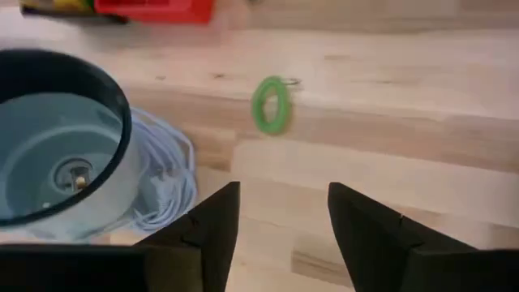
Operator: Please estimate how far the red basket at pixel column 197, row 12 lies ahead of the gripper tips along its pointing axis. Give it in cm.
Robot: 19.9
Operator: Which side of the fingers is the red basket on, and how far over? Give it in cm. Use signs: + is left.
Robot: 7.4
